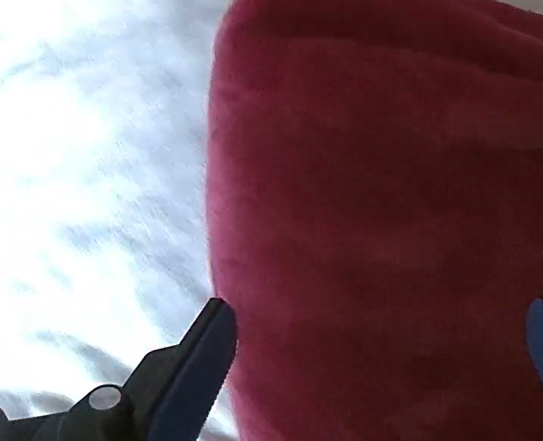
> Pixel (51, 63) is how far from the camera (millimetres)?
approx. 367 mm
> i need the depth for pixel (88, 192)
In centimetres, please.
approx. 32.9 cm
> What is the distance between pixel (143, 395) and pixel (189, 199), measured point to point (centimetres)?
approx. 22.8 cm
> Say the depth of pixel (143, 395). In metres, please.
approx. 0.087 m
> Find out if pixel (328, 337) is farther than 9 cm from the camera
yes
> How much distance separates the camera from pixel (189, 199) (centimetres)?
approx. 30.9 cm
